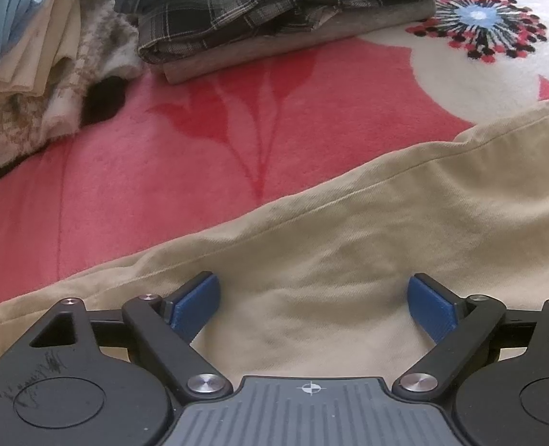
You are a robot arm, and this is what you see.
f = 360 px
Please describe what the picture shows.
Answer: A black robotic gripper with two blue-tipped fingers is positioned over a beige cloth lying on a red and white surface, with other folded fabrics at the top.
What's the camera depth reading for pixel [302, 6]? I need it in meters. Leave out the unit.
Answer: 0.205
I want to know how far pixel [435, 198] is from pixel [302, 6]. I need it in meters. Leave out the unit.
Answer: 0.155
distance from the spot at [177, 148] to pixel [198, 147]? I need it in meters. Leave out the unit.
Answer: 0.015
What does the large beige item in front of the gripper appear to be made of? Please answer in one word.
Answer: Fabric.
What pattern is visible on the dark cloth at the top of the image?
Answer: The dark cloth has a plaid pattern.
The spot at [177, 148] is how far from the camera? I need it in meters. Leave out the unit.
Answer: 0.211
